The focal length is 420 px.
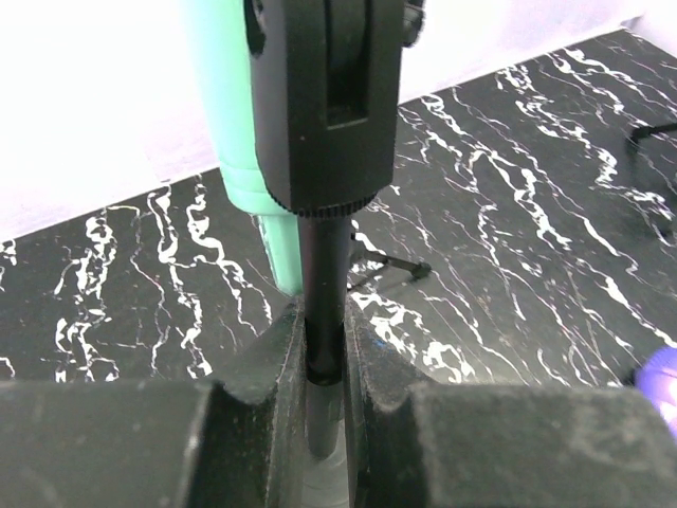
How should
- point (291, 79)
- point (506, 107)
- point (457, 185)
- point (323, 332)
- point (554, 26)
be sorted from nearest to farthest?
1. point (291, 79)
2. point (323, 332)
3. point (457, 185)
4. point (506, 107)
5. point (554, 26)

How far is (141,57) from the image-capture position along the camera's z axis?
382mm

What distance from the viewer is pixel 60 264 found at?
435 millimetres

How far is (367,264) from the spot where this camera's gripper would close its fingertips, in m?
0.276

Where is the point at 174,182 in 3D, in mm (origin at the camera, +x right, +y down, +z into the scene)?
(-188, -90, 495)

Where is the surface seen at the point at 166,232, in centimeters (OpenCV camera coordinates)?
(-18.1, -2.8, 45.5)

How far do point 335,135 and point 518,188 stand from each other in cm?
46.8

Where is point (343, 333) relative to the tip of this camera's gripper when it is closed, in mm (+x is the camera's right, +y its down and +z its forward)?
(5, 4, -30)

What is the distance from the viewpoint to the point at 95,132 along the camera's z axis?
0.414m

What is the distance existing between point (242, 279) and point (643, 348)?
379mm

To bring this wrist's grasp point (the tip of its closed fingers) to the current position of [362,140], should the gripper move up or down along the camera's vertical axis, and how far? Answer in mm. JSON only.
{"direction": "up", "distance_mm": 37}

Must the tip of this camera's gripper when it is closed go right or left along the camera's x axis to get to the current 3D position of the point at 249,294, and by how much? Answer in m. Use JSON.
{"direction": "left", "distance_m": 0.079}

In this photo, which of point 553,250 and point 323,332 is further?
point 553,250

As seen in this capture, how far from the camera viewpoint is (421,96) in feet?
1.877

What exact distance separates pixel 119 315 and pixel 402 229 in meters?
0.300

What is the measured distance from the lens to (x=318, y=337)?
0.386 ft

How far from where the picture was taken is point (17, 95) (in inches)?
14.19

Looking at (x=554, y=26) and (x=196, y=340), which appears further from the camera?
(x=554, y=26)

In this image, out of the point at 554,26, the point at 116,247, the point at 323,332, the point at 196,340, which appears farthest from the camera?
the point at 554,26

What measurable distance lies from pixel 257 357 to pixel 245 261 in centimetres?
34.8

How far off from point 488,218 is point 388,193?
0.371 ft

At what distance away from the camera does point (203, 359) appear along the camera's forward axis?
374 millimetres

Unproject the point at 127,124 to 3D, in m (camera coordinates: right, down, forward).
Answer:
(-0.209, -0.137, 0.423)

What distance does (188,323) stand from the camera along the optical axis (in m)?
0.394

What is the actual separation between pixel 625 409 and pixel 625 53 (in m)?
0.787

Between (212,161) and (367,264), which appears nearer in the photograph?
(367,264)

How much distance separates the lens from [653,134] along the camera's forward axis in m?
0.497
